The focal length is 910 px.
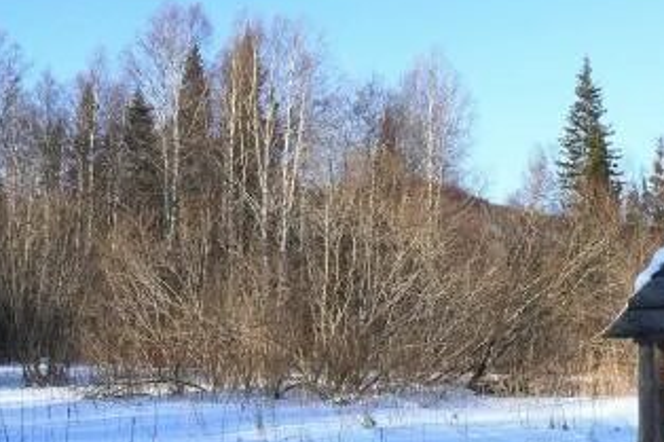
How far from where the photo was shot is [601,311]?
19.0 meters

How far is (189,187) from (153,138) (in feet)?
13.4

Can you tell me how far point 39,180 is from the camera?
117 ft

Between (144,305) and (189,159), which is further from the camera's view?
(189,159)

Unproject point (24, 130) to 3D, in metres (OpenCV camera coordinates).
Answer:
(-12.15, -3.55, 37.26)

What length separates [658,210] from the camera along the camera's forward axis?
4172 centimetres

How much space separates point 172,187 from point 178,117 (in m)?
2.28

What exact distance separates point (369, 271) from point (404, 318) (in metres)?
1.05

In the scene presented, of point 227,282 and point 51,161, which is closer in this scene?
point 227,282

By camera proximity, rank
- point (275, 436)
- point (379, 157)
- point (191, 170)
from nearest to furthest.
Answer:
1. point (275, 436)
2. point (379, 157)
3. point (191, 170)

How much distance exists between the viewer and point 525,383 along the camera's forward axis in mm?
16768

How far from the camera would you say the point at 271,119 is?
2702cm

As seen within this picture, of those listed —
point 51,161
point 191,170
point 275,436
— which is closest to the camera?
point 275,436

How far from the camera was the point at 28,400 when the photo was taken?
1381cm

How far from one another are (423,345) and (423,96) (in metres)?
16.9

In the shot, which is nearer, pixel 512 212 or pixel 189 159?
pixel 512 212

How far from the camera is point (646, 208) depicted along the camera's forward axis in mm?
42165

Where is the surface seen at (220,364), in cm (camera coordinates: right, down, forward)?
(-186, 242, 1529)

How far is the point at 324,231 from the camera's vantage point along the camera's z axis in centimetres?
1701

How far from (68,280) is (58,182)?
16.3m

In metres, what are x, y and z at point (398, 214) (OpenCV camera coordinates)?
(1.19, -0.11, 16.12)

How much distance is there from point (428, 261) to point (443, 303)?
33.1 inches

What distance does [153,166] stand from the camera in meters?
32.1
